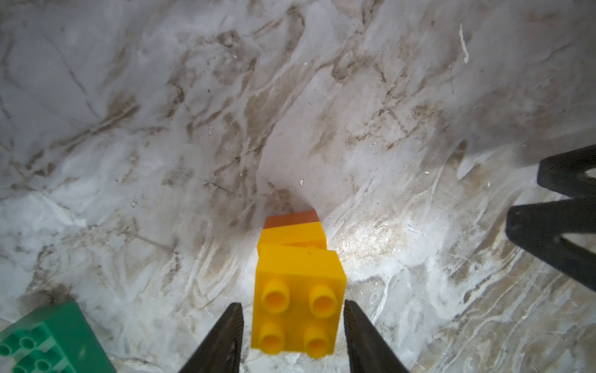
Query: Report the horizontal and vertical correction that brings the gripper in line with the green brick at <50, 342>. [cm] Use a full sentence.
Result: Lining up the fingers on the green brick at <50, 342> means moving them 15.1 centimetres left and 4.7 centimetres down.
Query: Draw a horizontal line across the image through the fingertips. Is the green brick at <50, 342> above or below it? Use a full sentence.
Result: The green brick at <50, 342> appears below the fingertips in the image.
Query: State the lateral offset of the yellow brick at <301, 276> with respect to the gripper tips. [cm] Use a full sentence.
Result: The lateral offset of the yellow brick at <301, 276> from the gripper fingertips is 0.2 centimetres right.
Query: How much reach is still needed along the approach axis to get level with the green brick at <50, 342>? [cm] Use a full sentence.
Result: The forward offset of the green brick at <50, 342> from the gripper's fingertips along the gripper's pointing direction is 1.4 centimetres.
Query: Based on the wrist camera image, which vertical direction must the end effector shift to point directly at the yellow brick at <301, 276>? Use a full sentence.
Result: In image space, the end effector points at the yellow brick at <301, 276> after moving up.
